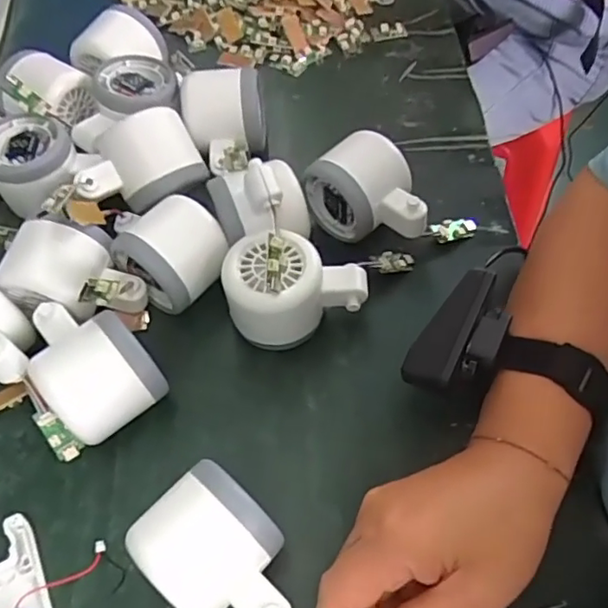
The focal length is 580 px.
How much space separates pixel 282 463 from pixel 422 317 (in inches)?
5.12

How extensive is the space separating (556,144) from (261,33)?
53.5 cm

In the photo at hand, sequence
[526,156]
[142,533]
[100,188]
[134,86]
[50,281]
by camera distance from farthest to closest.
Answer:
[526,156], [134,86], [100,188], [50,281], [142,533]

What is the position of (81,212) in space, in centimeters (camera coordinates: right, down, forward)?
(-13.4, -5.5, 36.2)

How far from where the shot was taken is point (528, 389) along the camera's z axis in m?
0.285

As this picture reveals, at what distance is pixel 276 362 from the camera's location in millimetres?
363

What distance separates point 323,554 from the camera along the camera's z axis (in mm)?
313

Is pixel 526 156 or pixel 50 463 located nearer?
pixel 50 463

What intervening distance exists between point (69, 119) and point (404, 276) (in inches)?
10.72

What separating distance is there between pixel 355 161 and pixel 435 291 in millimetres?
100

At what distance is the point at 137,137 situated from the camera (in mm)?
390

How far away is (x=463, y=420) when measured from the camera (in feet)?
1.106

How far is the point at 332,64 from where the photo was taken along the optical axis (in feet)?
1.669

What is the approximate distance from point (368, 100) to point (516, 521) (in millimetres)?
348

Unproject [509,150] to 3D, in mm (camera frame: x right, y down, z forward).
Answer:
(307, -227, 869)

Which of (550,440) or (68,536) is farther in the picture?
(68,536)

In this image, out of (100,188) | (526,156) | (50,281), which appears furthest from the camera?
(526,156)

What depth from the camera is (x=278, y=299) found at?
328 millimetres

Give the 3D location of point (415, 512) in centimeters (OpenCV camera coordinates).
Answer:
(4.9, 9.1, 25.0)

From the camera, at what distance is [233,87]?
1.371 feet

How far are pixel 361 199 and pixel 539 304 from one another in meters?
0.124

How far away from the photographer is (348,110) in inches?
18.72
